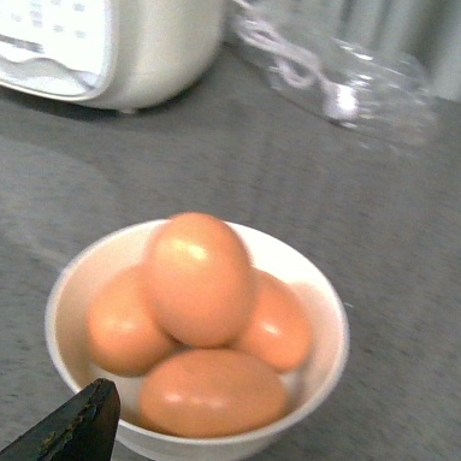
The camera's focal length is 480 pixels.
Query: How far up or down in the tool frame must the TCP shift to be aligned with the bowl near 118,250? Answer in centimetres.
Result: It's 2.2 centimetres down.
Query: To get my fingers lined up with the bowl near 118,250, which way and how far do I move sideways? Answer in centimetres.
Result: Maybe 7.3 centimetres to the left.
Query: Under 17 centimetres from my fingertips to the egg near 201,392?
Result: Yes
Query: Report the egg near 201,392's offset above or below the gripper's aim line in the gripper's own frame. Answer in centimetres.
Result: It's 4.6 centimetres down.
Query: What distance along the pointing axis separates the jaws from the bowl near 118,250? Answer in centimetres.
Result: About 11.6 centimetres.
